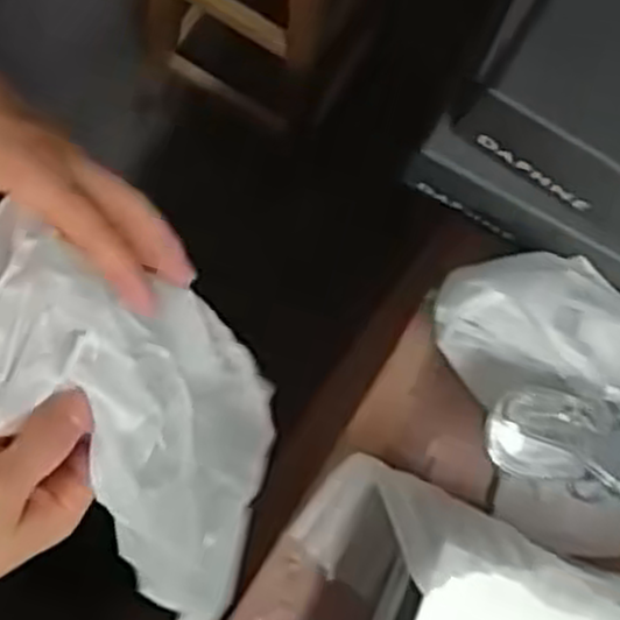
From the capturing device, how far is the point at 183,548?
0.497 metres

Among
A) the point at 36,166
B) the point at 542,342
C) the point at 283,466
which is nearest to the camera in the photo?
the point at 36,166

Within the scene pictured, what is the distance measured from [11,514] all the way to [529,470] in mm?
313

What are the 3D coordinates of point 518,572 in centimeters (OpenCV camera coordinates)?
(11.1, 13.8, 53.0)

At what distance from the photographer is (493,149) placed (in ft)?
1.777

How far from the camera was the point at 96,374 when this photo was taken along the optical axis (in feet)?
1.417

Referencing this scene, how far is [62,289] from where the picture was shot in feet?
1.311

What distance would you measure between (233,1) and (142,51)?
309 millimetres

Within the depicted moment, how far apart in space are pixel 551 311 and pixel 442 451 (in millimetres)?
133

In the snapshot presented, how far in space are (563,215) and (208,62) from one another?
81.5 centimetres

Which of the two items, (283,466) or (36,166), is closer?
(36,166)

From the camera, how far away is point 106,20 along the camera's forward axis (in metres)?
1.310

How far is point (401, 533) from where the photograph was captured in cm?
54.4

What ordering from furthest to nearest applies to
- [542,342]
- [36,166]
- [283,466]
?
[283,466] → [542,342] → [36,166]

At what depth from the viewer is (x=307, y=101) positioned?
1.270 meters

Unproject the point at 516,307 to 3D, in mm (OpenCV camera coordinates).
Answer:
(126, -3, 576)

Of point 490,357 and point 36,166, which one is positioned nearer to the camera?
point 36,166

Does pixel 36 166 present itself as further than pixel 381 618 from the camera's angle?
No

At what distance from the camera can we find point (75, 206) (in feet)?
1.249

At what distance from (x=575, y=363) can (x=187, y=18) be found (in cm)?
87.2

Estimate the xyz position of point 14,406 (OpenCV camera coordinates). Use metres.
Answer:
(-0.125, 0.040, 0.394)

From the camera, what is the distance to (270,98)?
4.170 ft

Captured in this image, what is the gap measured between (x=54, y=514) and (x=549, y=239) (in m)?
0.335
